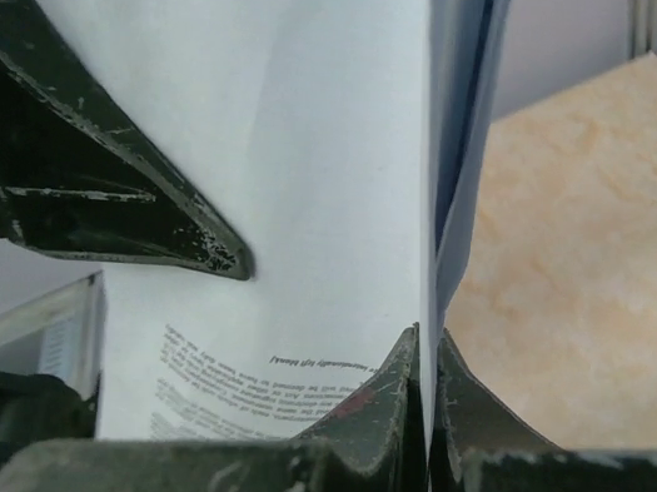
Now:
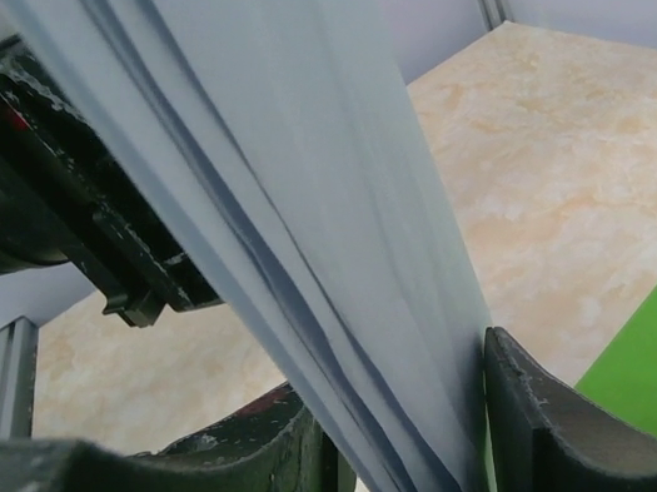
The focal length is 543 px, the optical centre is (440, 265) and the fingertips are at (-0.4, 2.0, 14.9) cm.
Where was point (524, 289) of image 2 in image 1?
[639, 395]
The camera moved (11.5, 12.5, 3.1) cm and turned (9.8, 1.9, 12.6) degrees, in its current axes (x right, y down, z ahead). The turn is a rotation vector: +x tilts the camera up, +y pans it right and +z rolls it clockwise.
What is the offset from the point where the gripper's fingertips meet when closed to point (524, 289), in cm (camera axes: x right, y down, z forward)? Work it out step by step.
Match in image 1: (639, 395)
Lens distortion: small
With the camera's turn undone = (639, 395) rotated by (-9.8, -1.9, -12.6) degrees = (663, 448)
Disparity in y = 448 - 289 = 159 px
Pixels from centre = 448 - 265 = 183 px
Depth = (focal length * move down - pixels from centre * move ahead) / disparity = (543 * 12.5 - 183 * 3.1) / 159 = (6787.5 - 567.3) / 159 = 6220.2 / 159 = 39.1 cm
Right of the camera = (x - centre x) * depth / focal length = (524 - 440) * 39.1 / 543 = 6.0 cm
Down from the camera = (y - centre y) * depth / focal length = (289 - 265) * 39.1 / 543 = 1.7 cm
From the fingertips = (right, down, depth) - fingertips = (6.0, 1.7, 39.1) - (-0.4, 2.0, 14.9) = (6.4, -0.3, 24.2) cm
Between the fingers? no
